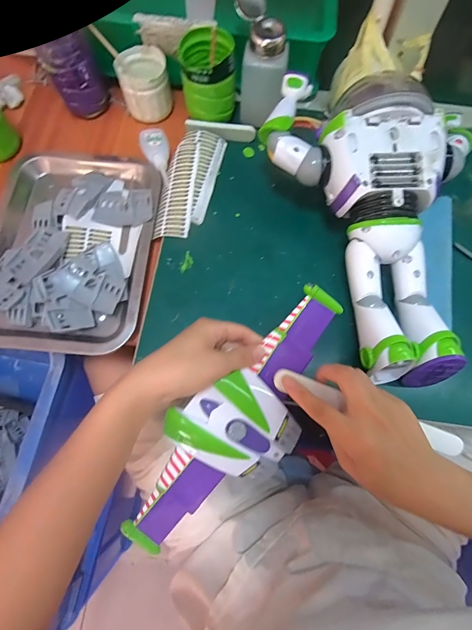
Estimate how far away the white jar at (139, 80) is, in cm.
43.1
